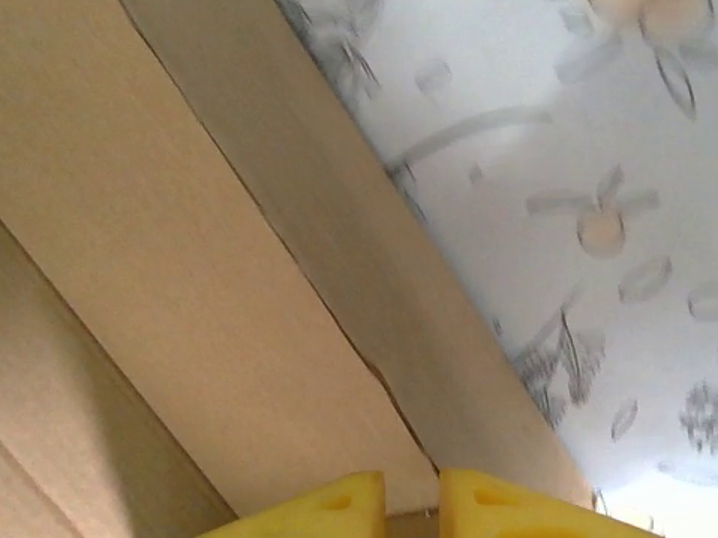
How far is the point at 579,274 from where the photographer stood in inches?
4.31

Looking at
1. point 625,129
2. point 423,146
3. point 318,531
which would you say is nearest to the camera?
point 318,531

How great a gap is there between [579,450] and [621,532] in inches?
2.58

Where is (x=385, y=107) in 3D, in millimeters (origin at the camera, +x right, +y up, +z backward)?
(5, 31, -114)

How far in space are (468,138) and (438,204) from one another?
15 mm

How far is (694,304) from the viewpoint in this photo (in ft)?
0.33

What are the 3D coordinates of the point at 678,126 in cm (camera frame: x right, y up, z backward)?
(5.1, 2.3, -9.0)

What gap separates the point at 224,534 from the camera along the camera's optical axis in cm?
7.2

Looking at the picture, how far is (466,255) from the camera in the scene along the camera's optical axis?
0.12 metres

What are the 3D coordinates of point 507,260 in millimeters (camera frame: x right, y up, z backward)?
(30, 2, -116)

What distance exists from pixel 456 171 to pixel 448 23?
0.088 feet

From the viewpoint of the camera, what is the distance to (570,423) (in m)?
0.13

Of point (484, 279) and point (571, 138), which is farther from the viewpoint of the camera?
point (484, 279)

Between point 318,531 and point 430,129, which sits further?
point 430,129

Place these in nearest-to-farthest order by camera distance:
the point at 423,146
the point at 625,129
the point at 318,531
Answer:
the point at 318,531 → the point at 625,129 → the point at 423,146

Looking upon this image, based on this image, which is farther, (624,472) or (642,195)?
(624,472)

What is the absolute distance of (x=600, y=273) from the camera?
0.11 m

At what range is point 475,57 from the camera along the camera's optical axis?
0.332 feet

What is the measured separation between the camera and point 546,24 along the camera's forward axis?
0.306 feet

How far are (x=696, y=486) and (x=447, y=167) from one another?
0.281 ft

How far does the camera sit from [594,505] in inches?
5.27

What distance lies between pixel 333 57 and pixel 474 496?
8.4 cm
